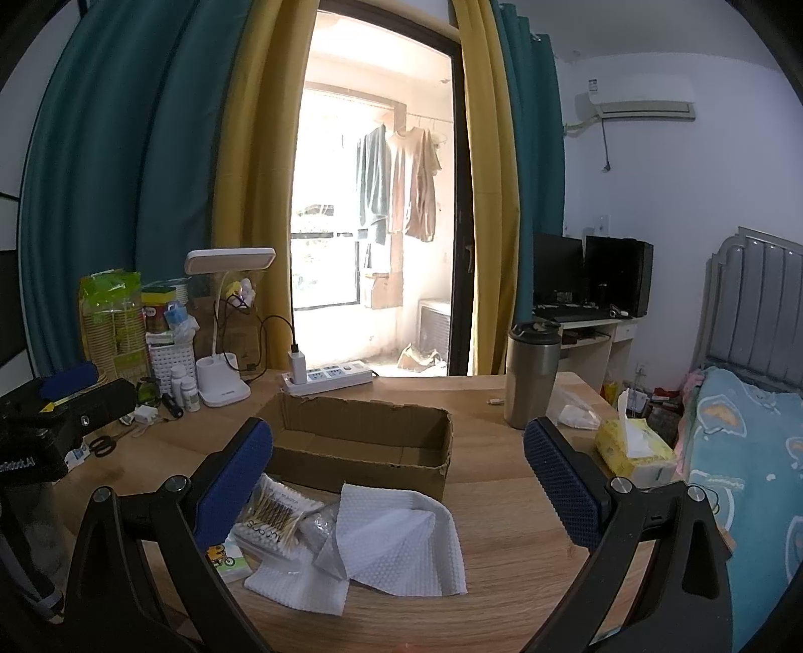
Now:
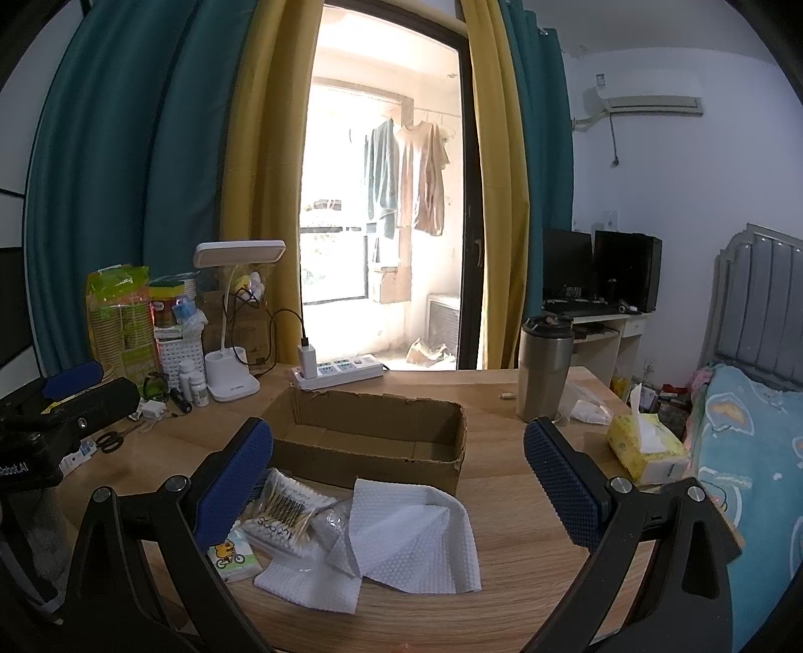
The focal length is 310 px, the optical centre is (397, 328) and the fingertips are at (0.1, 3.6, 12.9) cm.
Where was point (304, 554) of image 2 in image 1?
[293, 557]
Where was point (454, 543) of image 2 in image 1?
[440, 547]
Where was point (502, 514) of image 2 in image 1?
[489, 518]
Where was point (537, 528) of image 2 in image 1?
[524, 532]
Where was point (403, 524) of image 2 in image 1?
[389, 527]
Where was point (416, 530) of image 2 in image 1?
[402, 534]
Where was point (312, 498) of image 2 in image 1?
[300, 502]
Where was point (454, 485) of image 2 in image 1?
[440, 490]
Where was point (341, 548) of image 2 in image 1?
[328, 551]
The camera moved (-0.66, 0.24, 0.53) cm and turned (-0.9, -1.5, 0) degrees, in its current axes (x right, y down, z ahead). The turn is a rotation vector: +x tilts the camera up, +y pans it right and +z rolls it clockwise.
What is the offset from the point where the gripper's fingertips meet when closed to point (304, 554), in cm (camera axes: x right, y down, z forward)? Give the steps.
Match in image 1: (293, 557)
Lens distortion: too large to triangulate
Depth ≈ 21.9 cm
Right of the camera ≈ -8.4 cm
Down from the camera ≈ 20.7 cm
From the fingertips = (right, down, depth) − fingertips = (-8.4, 20.7, 21.9) − (0.1, 3.6, 12.9) = (-8.5, 17.1, 9.0) cm
Between the fingers? no
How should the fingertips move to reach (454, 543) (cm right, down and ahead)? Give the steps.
Match in image 1: (440, 547)
Lens distortion: too large to triangulate
Depth ≈ 23.0 cm
Right of the camera ≈ 5.2 cm
Down from the camera ≈ 19.7 cm
From the fingertips = (right, down, depth) − fingertips = (5.2, 19.7, 23.0) − (0.1, 3.6, 12.9) = (5.1, 16.1, 10.1) cm
Between the fingers? no
